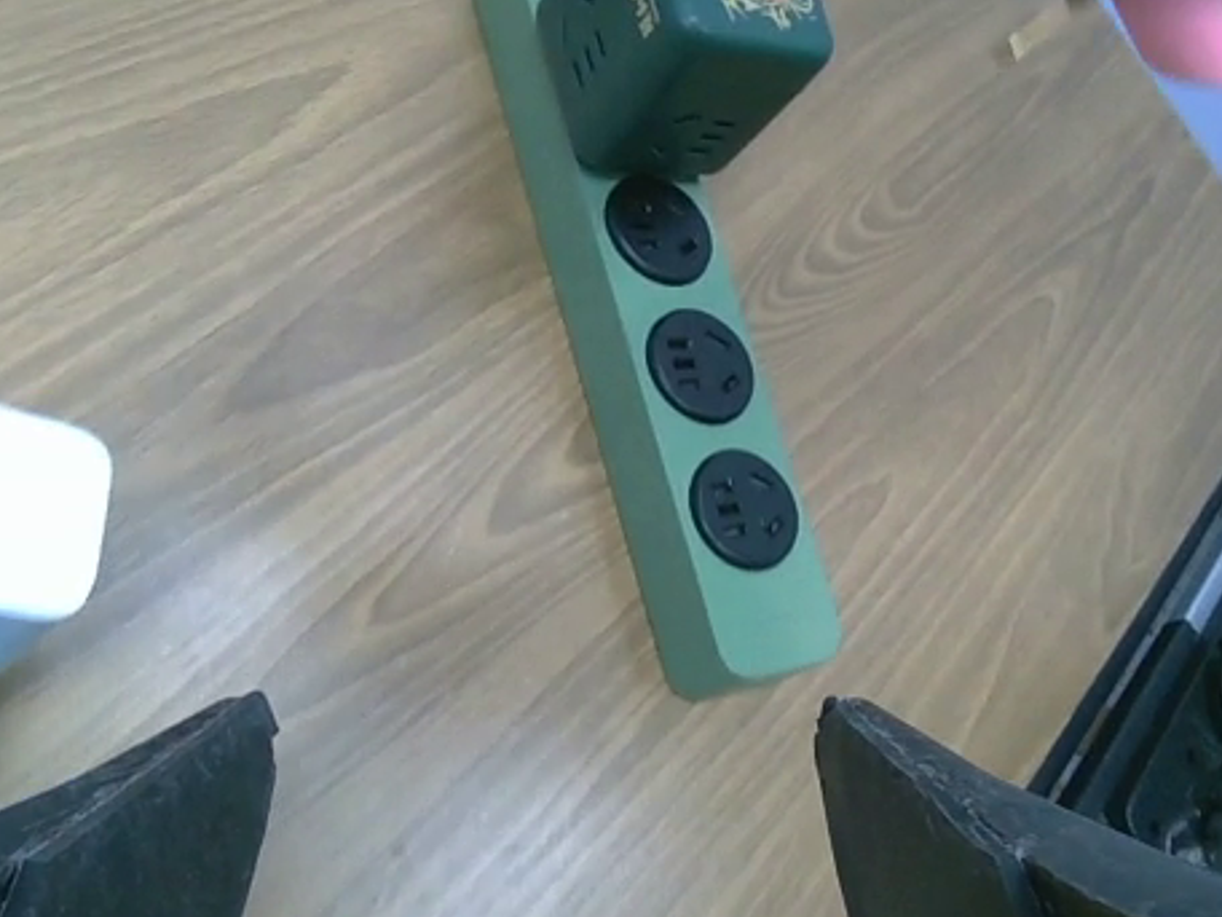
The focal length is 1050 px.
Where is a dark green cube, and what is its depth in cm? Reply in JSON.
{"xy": [676, 44], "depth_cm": 26.1}
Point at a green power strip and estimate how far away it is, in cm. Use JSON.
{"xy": [730, 628], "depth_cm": 28.8}
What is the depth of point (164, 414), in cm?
26.0
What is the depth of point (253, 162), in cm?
29.0
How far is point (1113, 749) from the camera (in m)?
0.39
